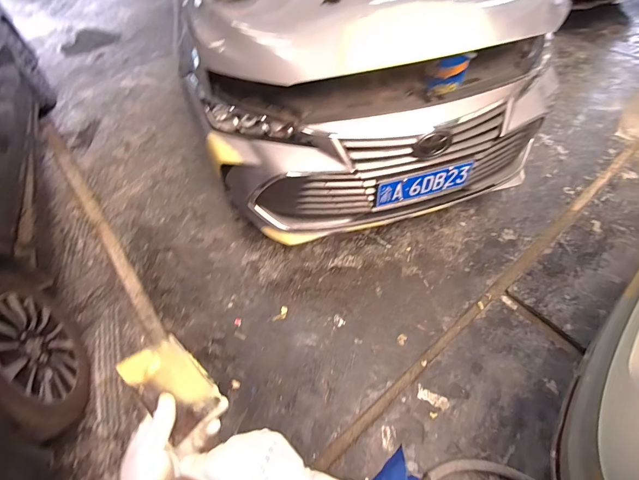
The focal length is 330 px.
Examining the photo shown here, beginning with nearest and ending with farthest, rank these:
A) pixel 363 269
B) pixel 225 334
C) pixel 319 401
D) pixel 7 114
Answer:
1. pixel 319 401
2. pixel 225 334
3. pixel 363 269
4. pixel 7 114

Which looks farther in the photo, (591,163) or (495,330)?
(591,163)

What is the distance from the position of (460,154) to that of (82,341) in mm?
1879

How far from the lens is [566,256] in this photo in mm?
1702

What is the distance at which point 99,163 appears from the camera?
224.6 centimetres

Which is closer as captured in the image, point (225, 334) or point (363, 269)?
point (225, 334)

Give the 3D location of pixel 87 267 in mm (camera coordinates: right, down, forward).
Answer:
(-1233, 143, 1774)

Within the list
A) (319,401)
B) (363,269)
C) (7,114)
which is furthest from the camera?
(7,114)

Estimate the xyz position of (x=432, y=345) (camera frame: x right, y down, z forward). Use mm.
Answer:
(502, 468, 1480)

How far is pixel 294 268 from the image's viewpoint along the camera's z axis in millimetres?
1745

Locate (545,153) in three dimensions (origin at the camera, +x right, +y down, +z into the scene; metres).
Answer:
(1.444, -0.552, 2.133)

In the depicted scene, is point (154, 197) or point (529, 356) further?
point (154, 197)

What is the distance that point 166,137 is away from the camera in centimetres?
246.0

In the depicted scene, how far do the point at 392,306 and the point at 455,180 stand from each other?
25.39 inches

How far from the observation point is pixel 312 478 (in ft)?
1.166

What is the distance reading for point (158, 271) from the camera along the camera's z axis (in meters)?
1.762

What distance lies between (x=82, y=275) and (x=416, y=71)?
6.108ft

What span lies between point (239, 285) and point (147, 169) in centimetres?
114.8

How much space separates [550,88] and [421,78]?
705 mm

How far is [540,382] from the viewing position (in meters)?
1.372

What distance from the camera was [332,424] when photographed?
132.1 cm

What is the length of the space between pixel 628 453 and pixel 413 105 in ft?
3.800

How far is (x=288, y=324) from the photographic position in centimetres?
156.2
